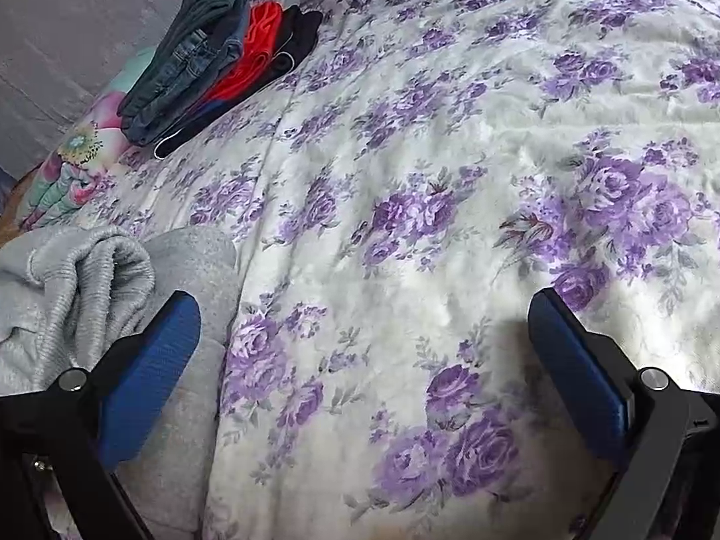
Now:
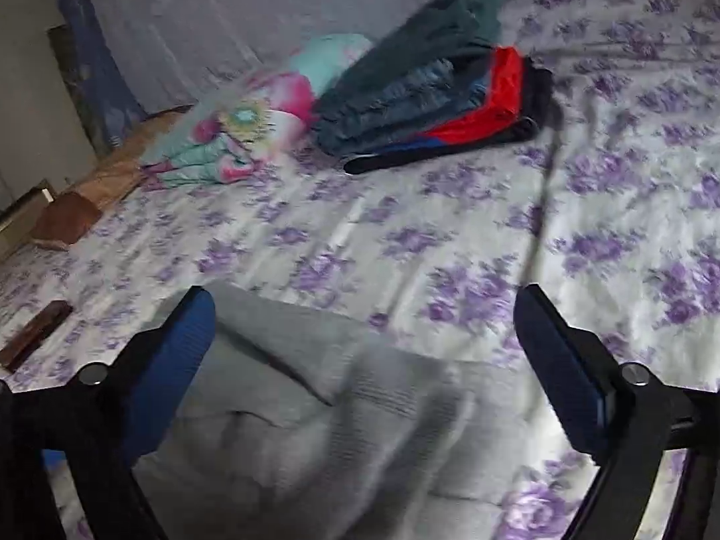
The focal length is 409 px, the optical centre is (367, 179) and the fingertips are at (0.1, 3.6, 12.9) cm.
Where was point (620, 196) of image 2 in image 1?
[347, 78]
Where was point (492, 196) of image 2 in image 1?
[250, 122]
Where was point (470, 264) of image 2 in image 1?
[224, 175]
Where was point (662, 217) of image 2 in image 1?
[377, 76]
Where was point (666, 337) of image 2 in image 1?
[364, 162]
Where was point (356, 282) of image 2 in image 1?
[153, 226]
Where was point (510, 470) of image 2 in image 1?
[223, 305]
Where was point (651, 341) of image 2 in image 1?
[350, 170]
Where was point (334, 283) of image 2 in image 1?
[141, 235]
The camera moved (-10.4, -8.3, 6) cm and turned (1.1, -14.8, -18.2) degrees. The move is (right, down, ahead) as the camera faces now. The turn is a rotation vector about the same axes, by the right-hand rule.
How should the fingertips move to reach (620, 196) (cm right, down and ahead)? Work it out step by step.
Same point in image 1: (347, 78)
Lens distortion: too large to triangulate
Estimated depth ≈ 28.1 cm
Right of the camera ≈ 20.2 cm
Down from the camera ≈ 1.3 cm
Offset = (right, down, depth) - fingertips = (20.2, 1.3, 28.1) - (0.1, 3.6, 12.9) = (20.1, -2.3, 15.2) cm
If I closed now, would that point be between the fingertips? no
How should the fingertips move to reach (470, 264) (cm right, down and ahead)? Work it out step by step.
Same point in image 1: (224, 175)
Lens distortion: too large to triangulate
Estimated depth ≈ 29.2 cm
Right of the camera ≈ 7.7 cm
Down from the camera ≈ 6.3 cm
Offset = (right, down, depth) - fingertips = (7.7, 6.3, 29.2) - (0.1, 3.6, 12.9) = (7.6, 2.7, 16.3) cm
If I closed now, would that point be between the fingertips? no
